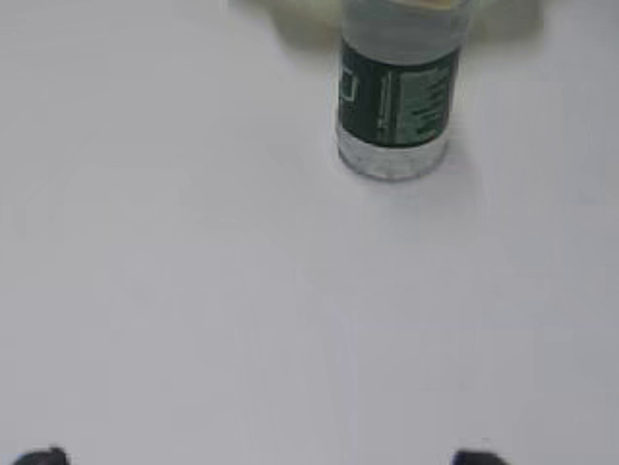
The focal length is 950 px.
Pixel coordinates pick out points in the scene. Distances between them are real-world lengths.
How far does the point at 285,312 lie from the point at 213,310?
3.3 cm

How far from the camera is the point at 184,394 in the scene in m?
0.406

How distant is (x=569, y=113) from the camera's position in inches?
21.28

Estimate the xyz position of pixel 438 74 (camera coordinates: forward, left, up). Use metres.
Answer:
(0.456, -0.060, 0.074)

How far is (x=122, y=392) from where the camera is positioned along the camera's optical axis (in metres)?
0.406

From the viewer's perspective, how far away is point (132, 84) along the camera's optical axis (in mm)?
552

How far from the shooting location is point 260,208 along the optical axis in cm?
48.5

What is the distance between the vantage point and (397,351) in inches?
16.74

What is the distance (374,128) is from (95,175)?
148mm

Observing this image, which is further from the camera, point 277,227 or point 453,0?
point 277,227

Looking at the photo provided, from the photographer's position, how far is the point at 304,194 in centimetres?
49.2

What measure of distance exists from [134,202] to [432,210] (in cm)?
15.2

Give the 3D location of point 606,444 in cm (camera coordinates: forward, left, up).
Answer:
(39.7, -12.0, -8.6)

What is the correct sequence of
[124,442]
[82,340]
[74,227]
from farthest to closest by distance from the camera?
[74,227] → [82,340] → [124,442]

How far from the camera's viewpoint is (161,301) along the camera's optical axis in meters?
0.441

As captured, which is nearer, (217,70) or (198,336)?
(198,336)

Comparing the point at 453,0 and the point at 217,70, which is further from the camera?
the point at 217,70

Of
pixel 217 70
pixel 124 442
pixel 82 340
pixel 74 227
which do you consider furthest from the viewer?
pixel 217 70

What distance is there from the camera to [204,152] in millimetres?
513

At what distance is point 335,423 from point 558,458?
90mm

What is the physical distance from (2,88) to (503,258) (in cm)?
30.0

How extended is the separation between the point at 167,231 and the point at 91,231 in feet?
0.125

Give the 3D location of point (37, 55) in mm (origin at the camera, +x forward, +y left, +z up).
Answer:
(569, 164, 107)
